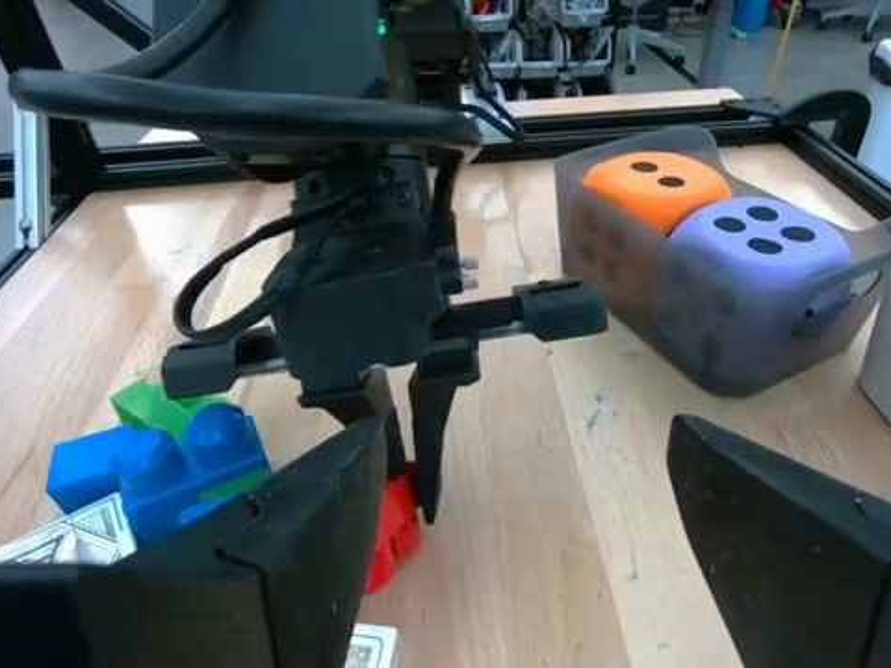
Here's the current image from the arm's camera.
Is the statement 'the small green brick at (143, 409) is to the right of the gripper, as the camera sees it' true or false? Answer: false
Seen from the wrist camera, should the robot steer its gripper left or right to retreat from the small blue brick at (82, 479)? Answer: right
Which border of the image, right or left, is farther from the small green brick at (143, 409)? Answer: right
